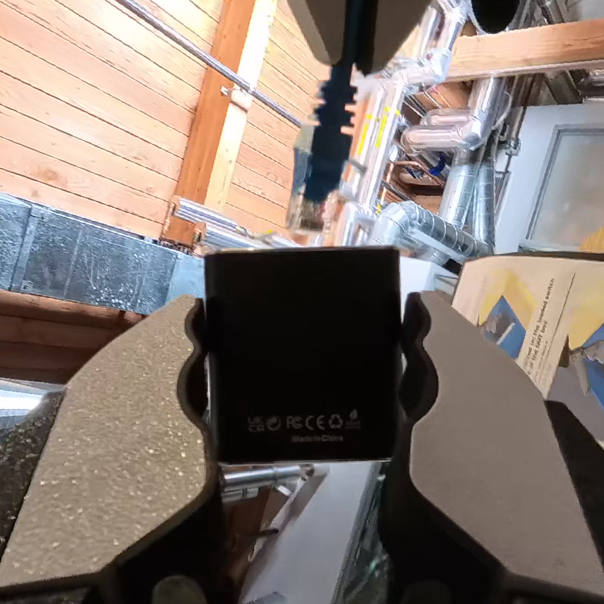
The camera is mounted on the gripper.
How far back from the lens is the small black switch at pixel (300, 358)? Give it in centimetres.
roughly 12.5 centimetres
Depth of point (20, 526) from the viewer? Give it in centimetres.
roughly 6.5 centimetres
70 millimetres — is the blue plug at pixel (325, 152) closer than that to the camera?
nope
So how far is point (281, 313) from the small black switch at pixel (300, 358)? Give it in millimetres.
roughly 13 millimetres
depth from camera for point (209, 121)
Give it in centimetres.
roughly 271.5 centimetres
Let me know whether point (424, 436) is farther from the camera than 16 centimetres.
nope
